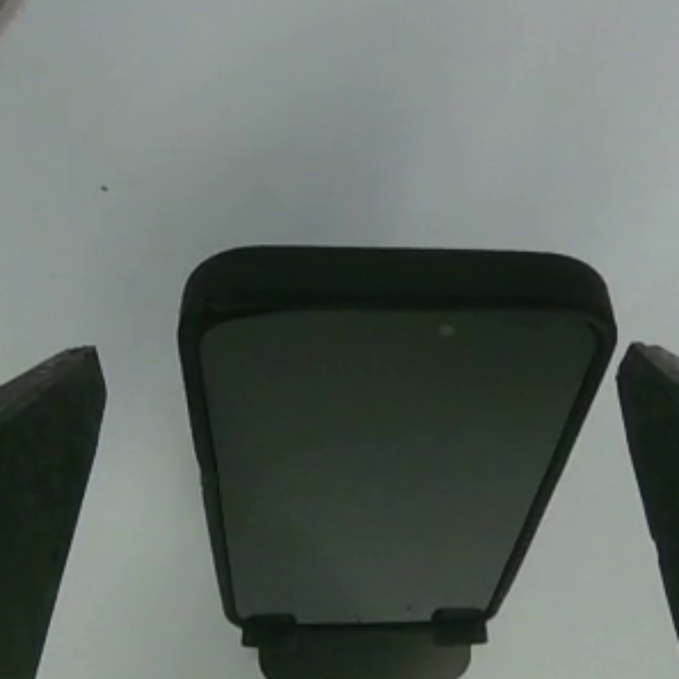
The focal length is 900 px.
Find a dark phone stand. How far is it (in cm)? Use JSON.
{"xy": [357, 654], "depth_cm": 28.8}
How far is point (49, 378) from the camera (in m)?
0.130
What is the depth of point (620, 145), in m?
0.344
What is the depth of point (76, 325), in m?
0.319
